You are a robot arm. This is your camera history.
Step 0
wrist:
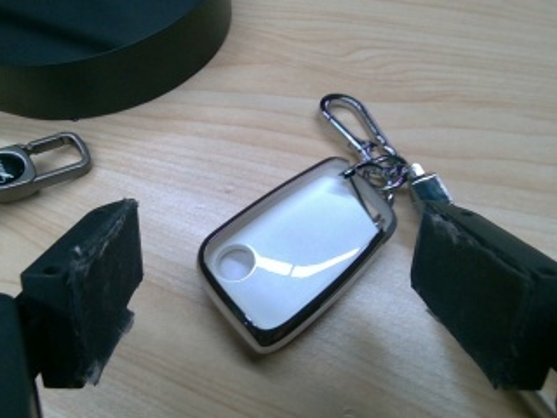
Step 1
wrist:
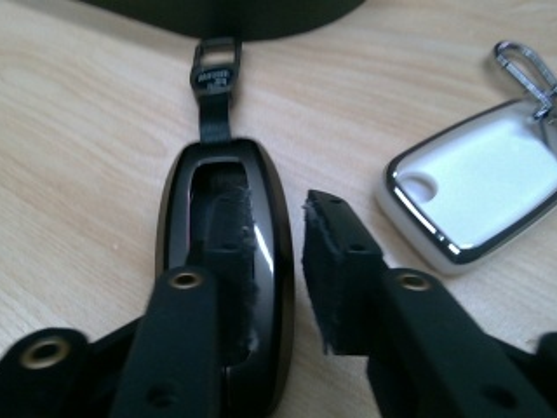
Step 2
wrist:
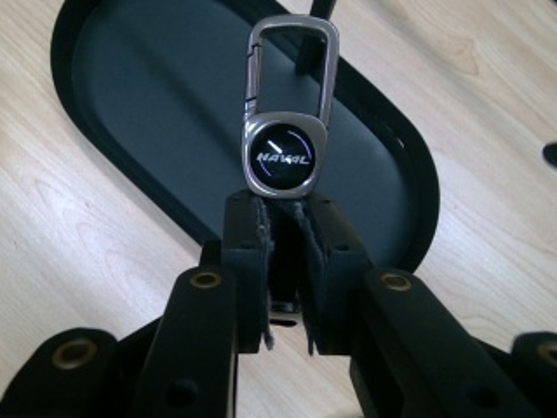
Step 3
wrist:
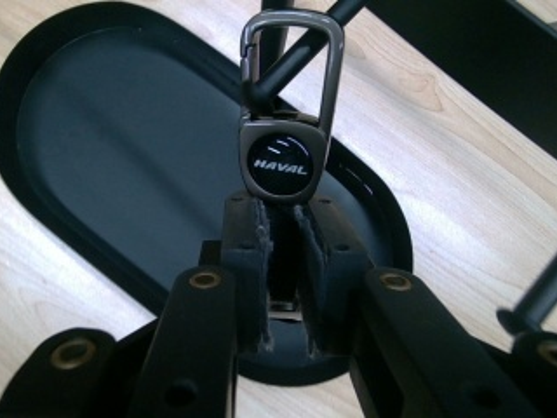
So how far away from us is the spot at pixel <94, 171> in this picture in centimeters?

~25.4 cm

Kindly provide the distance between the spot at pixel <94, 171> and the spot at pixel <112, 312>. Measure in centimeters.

~9.9 cm

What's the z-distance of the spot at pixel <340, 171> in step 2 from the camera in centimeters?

~28.0 cm

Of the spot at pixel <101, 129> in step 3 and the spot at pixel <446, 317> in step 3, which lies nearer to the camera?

the spot at pixel <446, 317> in step 3

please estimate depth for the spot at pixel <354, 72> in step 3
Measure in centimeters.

~27.9 cm

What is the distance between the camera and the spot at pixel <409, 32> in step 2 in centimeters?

~29.3 cm

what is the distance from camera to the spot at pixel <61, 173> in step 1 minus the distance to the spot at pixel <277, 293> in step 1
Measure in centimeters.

~5.1 cm

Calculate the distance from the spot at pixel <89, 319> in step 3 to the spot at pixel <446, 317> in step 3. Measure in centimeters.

~24.9 cm

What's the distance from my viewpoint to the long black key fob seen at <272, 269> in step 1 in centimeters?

~9.0 cm

